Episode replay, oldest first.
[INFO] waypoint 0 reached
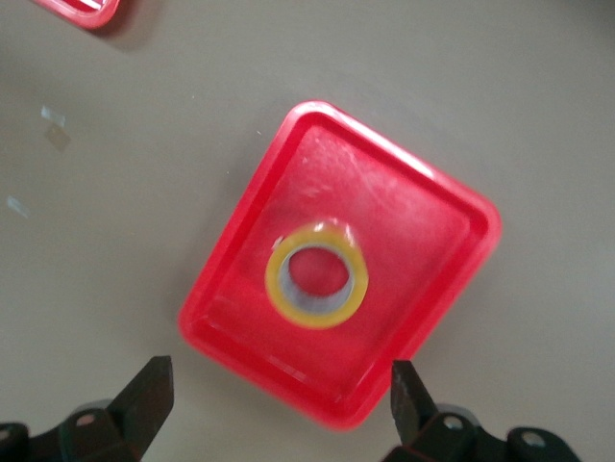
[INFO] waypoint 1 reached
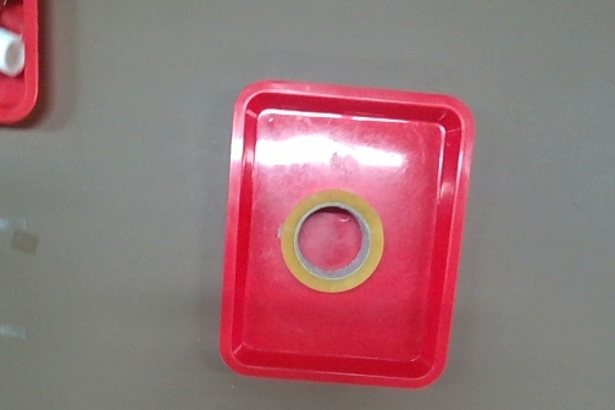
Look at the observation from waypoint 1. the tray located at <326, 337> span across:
10 inches.
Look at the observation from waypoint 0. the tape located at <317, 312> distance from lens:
17 inches.
